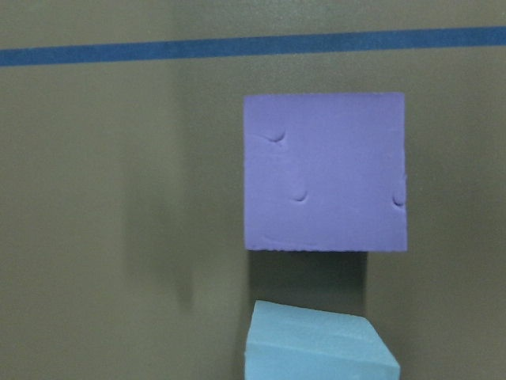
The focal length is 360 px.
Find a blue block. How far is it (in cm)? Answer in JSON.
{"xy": [296, 343], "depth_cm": 14.3}
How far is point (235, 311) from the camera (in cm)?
20.0
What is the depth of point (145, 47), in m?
0.206
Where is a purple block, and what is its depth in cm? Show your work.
Position in the image: (326, 176)
Opposite edges: (245, 171), (404, 171)
Size in pixels = 404 - 245 = 159 px
Actual size ≈ 5.9 cm
Distance = focal length × actual size / size in pixels = 360 × 5.9 / 159 = 13.4 cm
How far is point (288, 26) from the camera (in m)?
0.200
